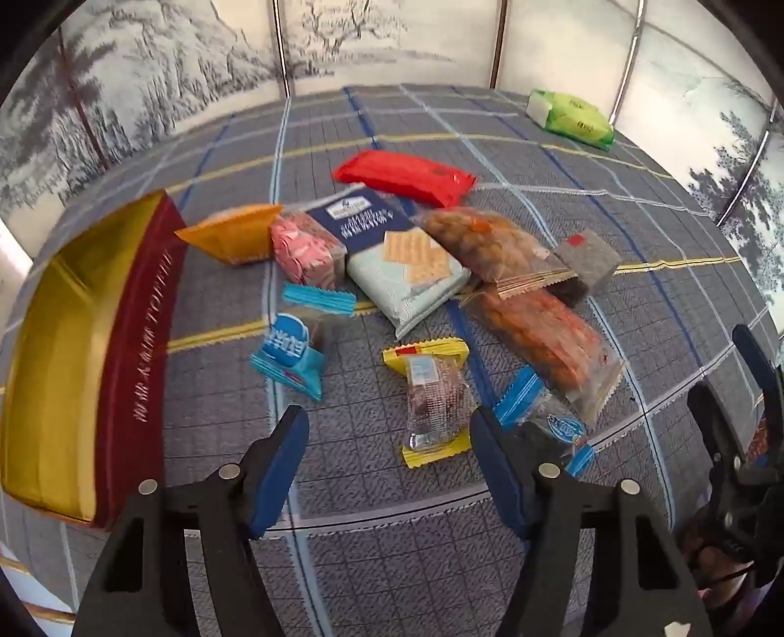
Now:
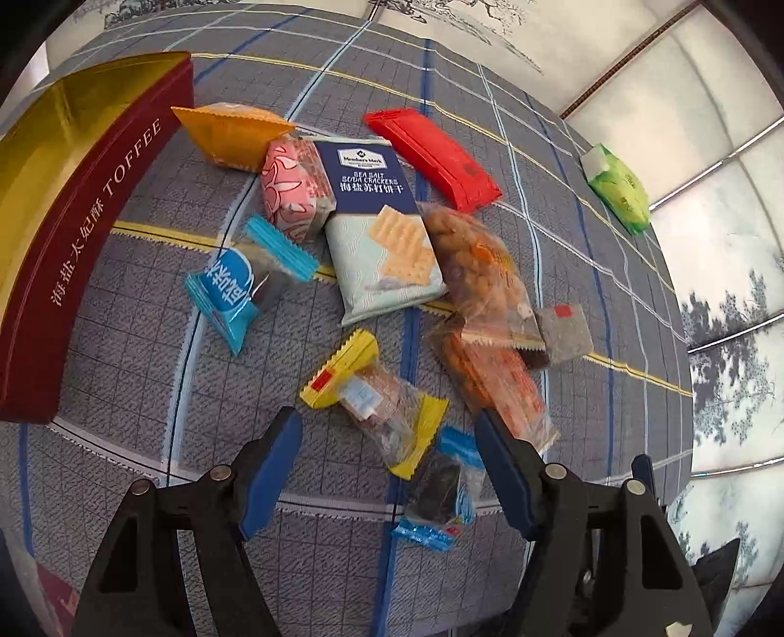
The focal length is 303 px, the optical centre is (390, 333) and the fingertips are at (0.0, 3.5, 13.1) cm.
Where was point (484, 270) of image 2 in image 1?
[490, 238]
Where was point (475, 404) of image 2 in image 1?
[528, 351]
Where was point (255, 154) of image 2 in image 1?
[262, 241]
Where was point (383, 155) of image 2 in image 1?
[364, 196]
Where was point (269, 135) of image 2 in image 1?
[266, 221]
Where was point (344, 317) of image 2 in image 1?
[396, 332]
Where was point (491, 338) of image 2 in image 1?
[522, 286]
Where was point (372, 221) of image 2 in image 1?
[381, 248]
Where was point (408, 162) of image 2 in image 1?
[386, 192]
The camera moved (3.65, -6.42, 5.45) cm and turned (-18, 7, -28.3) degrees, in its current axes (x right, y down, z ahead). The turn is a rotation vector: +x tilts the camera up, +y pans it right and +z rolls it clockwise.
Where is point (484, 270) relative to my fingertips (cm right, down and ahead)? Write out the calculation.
Match in image 1: (490, 238)
Lens distortion: small
Corrected for the turn = (490, 238) rotated by (18, -7, 28.3) degrees = (521, 189)
Disparity in y = 189 - 270 = -81 px
Pixels from centre = 189 - 333 = -144 px
Depth = (focal length * move down - pixels from centre * move ahead) / disparity = (303 * (-6.42) - (-144) * 5.45) / (-81) = (-1945.26 - (-784.8)) / (-81) = -1160.46 / (-81) = 14.3 cm
Right of the camera ~ 4.7 cm
Down from the camera ~ -3.1 cm
Offset = (right, down, depth) - fingertips = (4.7, -3.1, 14.3) - (0.0, 3.5, 13.1) = (4.7, -6.6, 1.2) cm
Between the fingers? no
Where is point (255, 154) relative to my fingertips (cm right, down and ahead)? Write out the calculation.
Match in image 1: (262, 241)
Lens distortion: too large to triangulate
Depth ~ 12.6 cm
Right of the camera ~ -7.0 cm
Down from the camera ~ -9.4 cm
Offset = (right, down, depth) - fingertips = (-7.0, -9.4, 12.6) - (0.0, 3.5, 13.1) = (-7.0, -12.9, -0.5) cm
Between the fingers? no
